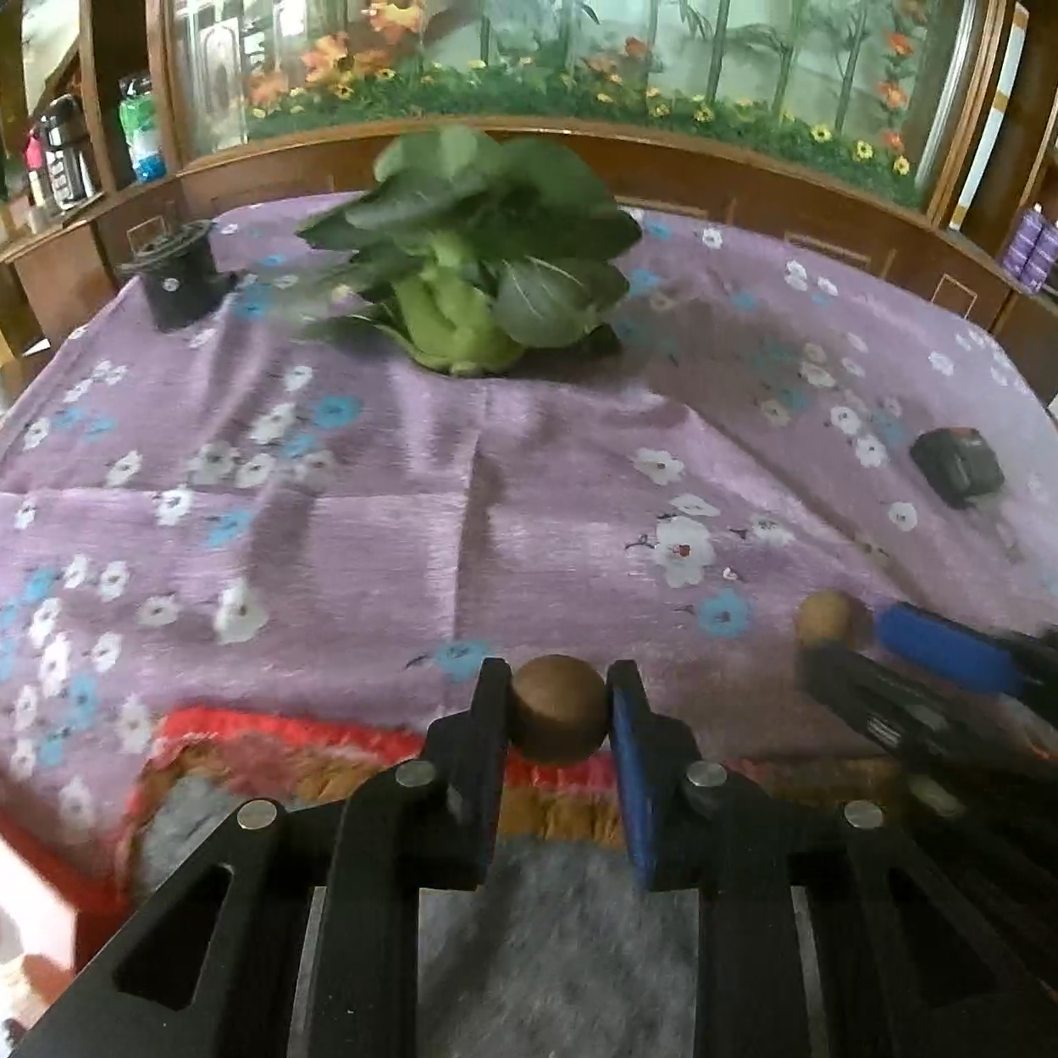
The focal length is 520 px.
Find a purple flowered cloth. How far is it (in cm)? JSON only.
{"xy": [394, 526], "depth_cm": 18.7}
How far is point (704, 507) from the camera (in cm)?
19.0
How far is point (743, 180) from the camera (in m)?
0.827
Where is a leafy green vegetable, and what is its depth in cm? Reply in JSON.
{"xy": [470, 255], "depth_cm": 19.0}
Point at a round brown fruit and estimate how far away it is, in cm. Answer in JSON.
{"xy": [559, 708], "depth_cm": 10.5}
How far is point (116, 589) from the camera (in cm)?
16.0
